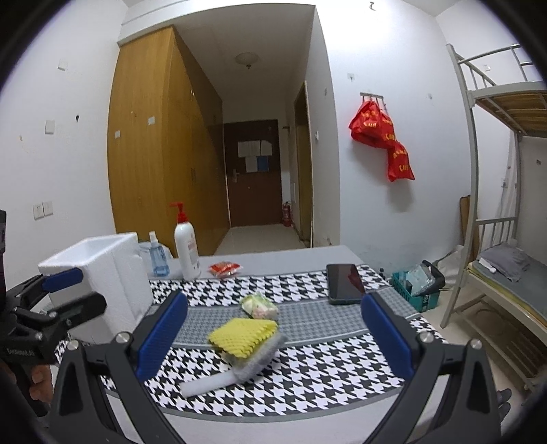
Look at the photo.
range to pixel column 319, row 273: 0.51 m
Euclidean pixel column 212, row 78–pixel column 363, row 359: 3.49 m
measured depth of pixel column 425, row 210: 1.43 m
more remote of pixel column 363, row 359 and pixel column 254, row 106: Pixel column 254, row 106
true distance pixel column 319, row 273 to pixel column 425, row 210: 1.51 m
